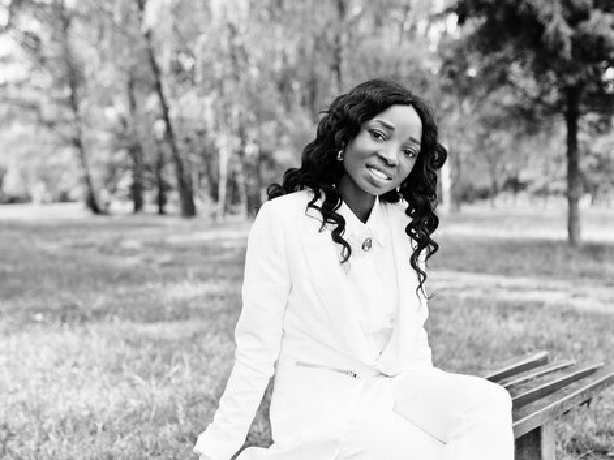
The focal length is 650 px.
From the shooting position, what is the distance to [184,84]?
24749 millimetres

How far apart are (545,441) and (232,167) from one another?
2662 cm

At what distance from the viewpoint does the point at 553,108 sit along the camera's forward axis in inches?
448

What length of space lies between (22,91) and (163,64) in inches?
469

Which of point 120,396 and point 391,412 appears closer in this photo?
point 391,412

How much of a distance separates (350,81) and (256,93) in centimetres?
369

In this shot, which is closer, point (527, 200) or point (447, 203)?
point (447, 203)

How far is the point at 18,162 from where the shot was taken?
35320mm

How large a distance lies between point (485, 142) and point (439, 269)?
562 cm

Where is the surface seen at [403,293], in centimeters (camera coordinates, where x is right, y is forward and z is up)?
(33, 223, -22)

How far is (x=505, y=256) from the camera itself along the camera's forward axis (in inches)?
435

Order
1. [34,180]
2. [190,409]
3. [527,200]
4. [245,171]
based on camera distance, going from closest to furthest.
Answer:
[190,409]
[245,171]
[34,180]
[527,200]

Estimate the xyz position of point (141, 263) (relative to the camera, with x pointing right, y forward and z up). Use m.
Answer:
(-2.69, 10.74, -0.55)

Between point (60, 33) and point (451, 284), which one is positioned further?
point (60, 33)

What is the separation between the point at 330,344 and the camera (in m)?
2.15

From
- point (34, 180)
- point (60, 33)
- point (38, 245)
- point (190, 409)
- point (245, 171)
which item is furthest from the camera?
point (34, 180)

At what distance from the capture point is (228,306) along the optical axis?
659 cm

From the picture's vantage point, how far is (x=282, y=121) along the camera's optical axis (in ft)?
56.5

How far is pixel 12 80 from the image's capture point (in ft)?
101

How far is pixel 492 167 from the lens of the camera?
26.9 m

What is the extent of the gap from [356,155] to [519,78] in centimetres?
1040

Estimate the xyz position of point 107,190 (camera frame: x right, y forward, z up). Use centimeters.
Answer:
(-1311, 4356, 258)

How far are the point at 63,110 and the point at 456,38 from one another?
86.0 ft
